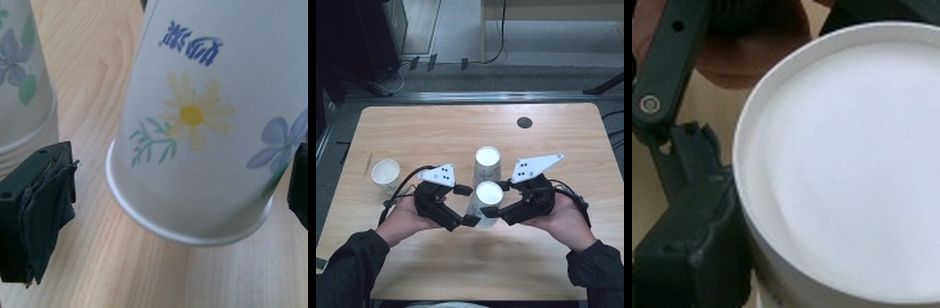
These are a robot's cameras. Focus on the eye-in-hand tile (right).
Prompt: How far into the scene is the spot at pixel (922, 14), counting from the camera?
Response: 15.3 centimeters.

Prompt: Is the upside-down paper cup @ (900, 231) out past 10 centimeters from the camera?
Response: No.

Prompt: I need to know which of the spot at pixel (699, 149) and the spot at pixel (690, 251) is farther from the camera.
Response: The spot at pixel (699, 149).

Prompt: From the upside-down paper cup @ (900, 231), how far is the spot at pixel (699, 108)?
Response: 34.6 centimeters.

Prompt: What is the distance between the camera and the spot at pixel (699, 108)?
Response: 40.8 centimeters.

